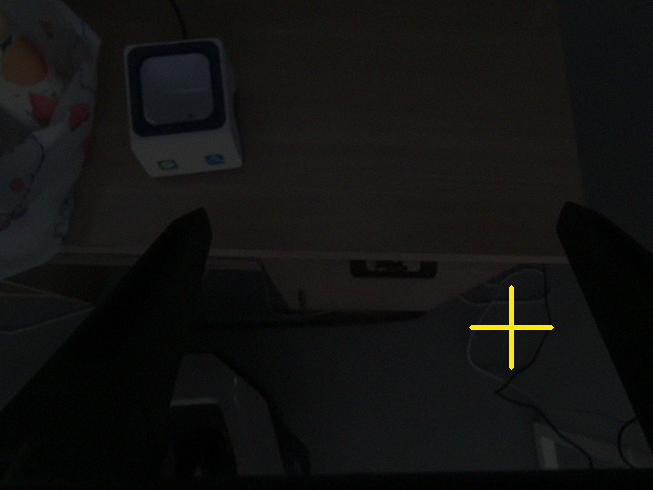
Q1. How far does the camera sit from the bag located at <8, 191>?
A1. approx. 39.7 centimetres

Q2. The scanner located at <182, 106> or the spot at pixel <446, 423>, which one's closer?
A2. the scanner located at <182, 106>

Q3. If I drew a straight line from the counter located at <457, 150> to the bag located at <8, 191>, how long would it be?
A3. approx. 43.1 centimetres

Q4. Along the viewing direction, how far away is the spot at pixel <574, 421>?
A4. approx. 111.9 centimetres

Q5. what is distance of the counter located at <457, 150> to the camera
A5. approx. 47.7 centimetres

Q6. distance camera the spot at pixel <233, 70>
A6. approx. 49.9 centimetres

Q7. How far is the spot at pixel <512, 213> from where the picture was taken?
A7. approx. 46.0 centimetres

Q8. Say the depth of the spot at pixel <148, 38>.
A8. approx. 50.8 centimetres

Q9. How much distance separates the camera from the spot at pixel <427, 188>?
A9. approx. 46.5 centimetres

